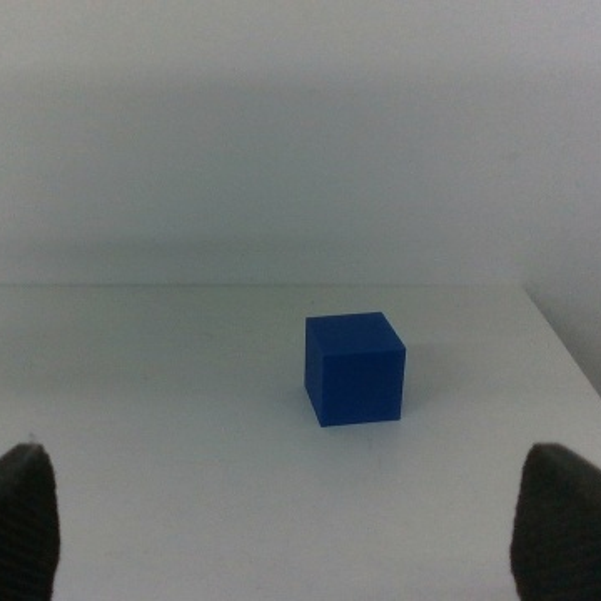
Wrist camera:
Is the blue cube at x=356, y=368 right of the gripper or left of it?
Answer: right
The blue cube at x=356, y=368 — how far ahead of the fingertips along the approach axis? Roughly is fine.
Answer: approx. 30 centimetres
